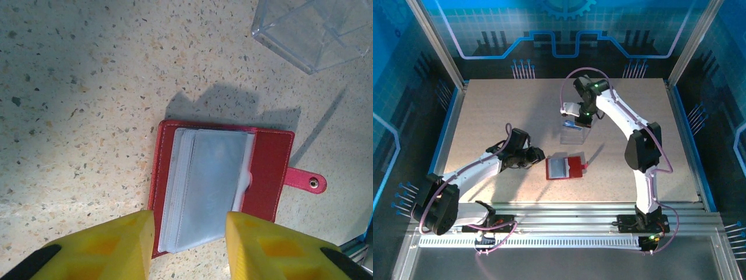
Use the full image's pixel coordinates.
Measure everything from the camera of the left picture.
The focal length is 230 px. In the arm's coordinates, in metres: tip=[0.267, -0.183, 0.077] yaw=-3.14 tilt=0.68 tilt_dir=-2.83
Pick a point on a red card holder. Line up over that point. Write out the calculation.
Red card holder: at (268, 169)
Going straight down, the gripper lands at: (126, 170)
Error right in the image ≈ 0.142 m
Error up in the image ≈ -0.032 m
Image right, in the arm's axes = (cos(yaw), sin(yaw)) = (cos(-3.14), sin(-3.14)) = (-1.000, -0.002)
Image up, in the arm's axes = (-sin(yaw), cos(yaw)) = (0.002, -1.000)
Move = error right · image right + error up · image up = 0.142 · (-1.000, -0.002) + (-0.032) · (0.002, -1.000) = (-0.142, 0.032) m
New position = tip + move = (0.267, -0.183) + (-0.142, 0.032) = (0.125, -0.151) m
Distance to move = √((-0.142)² + 0.032²) = 0.146 m
Lined up before moving (within 0.02 m)? 0.146 ≥ 0.02, so no
